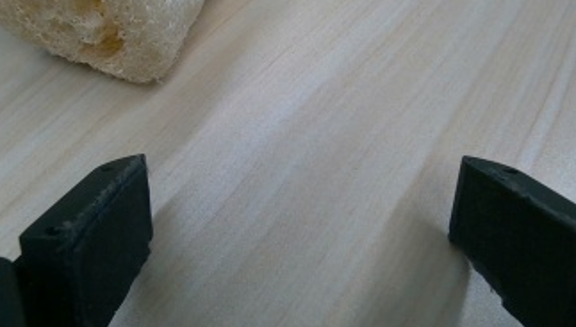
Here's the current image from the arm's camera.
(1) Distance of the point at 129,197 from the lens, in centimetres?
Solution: 7.8 centimetres
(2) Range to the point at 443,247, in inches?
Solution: 4.2 inches
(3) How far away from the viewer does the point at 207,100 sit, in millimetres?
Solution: 124 millimetres
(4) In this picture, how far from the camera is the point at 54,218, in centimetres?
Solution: 6.3 centimetres
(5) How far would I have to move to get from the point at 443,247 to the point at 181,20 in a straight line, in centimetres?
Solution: 9.4 centimetres
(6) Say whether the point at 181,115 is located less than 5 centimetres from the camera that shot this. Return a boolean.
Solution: False
